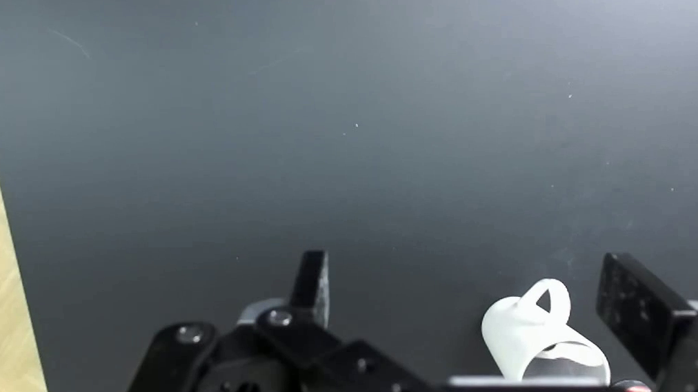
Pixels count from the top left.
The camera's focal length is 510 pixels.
> depth from camera for the spot at 343,215
Answer in cm. A rough figure will do.
53cm.
> is the camera less than 36cm away from the spot at 139,172
(yes/no)
No.
> In this picture, how far from the camera is the spot at 432,76? Answer in cm. A rough figure will do.
51cm.
> What depth does the camera see the spot at 437,17 at? Answer in cm. A rough figure will do.
50cm.
> Kindly provide the distance between the spot at 432,76 and the spot at 121,65. Answer in cm. A rough figure will do.
30cm.
